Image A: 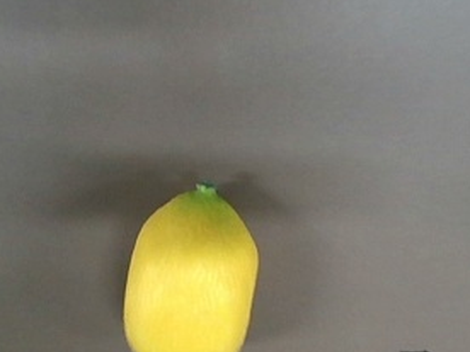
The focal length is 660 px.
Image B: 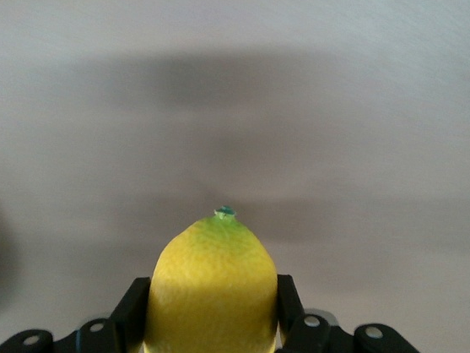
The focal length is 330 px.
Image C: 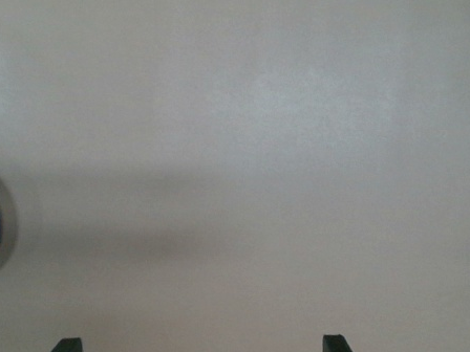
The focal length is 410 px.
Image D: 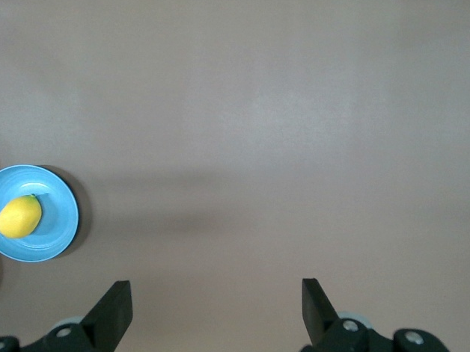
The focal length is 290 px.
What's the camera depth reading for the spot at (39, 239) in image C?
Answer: It's about 58.2 cm away.
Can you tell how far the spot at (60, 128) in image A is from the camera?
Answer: It's about 32.0 cm away.
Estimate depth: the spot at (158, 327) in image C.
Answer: The spot at (158, 327) in image C sits about 59.5 cm away.
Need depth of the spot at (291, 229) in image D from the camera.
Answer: Roughly 59.6 cm.
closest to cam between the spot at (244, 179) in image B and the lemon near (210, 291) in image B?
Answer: The lemon near (210, 291) in image B, I think.
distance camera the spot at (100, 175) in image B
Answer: 23.3 cm, roughly.
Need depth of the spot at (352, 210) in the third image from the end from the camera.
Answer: Approximately 20.7 cm.
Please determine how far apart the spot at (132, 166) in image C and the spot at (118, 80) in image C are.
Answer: It comes to 12.1 cm.
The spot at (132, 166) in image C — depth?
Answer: About 57.3 cm from the camera.
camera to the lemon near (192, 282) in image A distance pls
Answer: 27.7 cm or so.
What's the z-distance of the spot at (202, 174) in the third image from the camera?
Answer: About 57.4 cm from the camera.
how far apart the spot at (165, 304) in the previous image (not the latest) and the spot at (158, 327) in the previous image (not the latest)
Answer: I get 3.8 cm.
